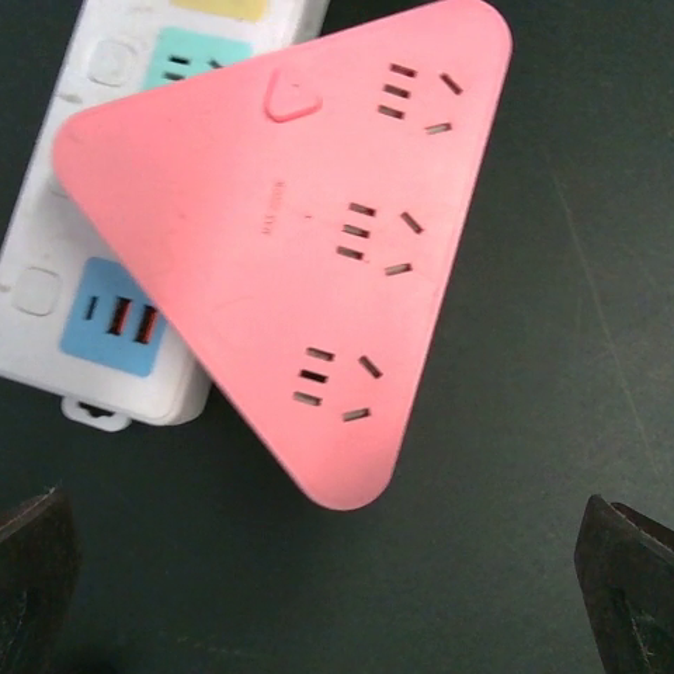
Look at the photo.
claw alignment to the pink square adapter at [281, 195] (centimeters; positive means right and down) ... -1.4, -4.2
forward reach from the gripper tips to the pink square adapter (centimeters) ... 8.3
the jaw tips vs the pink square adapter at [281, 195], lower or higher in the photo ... lower
